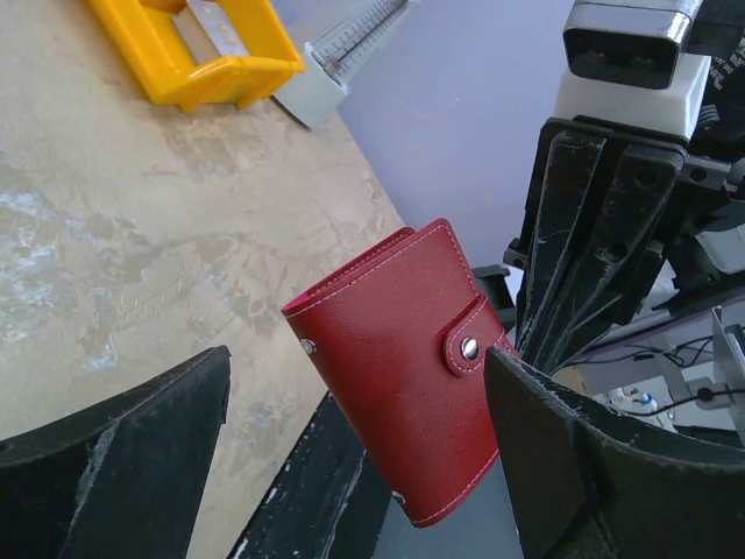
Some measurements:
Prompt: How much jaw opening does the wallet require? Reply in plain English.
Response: Width-wise, the wallet comes in at 75 mm.

